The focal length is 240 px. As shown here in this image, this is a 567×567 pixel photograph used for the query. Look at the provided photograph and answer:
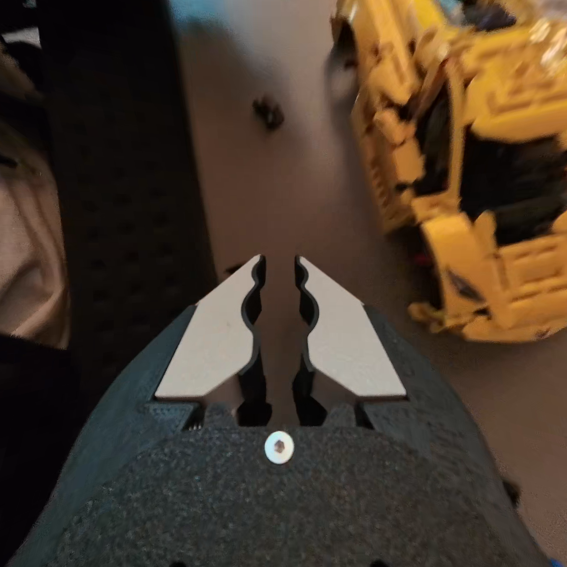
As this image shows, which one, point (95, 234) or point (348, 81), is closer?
point (95, 234)

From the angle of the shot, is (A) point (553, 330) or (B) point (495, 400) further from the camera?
(B) point (495, 400)

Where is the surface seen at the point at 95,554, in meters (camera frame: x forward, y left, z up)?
(0.037, 0.029, -0.042)

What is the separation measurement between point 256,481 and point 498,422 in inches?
8.07

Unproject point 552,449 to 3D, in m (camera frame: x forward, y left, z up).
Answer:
(0.162, -0.184, -0.113)

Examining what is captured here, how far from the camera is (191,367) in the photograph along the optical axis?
71mm

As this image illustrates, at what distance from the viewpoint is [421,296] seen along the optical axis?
177 millimetres

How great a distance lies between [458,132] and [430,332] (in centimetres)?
12.6

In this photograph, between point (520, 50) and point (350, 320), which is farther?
point (520, 50)

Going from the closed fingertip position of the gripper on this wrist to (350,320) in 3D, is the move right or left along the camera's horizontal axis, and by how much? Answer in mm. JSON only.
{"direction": "right", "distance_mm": 26}

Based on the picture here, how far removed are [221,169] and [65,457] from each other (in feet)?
0.72

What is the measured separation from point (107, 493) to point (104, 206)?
0.18 meters

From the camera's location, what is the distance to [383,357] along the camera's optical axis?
0.07m

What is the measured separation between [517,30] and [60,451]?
1.157ft

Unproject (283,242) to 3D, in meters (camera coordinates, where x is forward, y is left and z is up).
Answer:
(0.183, 0.000, 0.032)

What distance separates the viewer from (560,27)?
0.12 metres

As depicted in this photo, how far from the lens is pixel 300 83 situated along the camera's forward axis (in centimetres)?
19.8

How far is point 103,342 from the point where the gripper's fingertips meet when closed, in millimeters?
129

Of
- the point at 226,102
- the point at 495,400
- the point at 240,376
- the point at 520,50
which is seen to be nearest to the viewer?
the point at 240,376

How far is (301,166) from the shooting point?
0.624ft

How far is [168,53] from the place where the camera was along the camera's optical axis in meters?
0.19

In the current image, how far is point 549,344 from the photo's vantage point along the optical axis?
0.559 ft

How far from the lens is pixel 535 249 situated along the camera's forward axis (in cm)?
13.7

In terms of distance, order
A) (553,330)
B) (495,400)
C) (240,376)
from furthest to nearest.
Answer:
(495,400) > (553,330) > (240,376)

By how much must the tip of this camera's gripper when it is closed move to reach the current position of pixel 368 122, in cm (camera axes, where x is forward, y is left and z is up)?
(2.5, -6.4, 10.4)

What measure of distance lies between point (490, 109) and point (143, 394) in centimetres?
19.3

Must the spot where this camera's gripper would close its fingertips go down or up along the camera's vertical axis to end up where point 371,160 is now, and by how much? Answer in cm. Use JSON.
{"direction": "up", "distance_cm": 7.8}
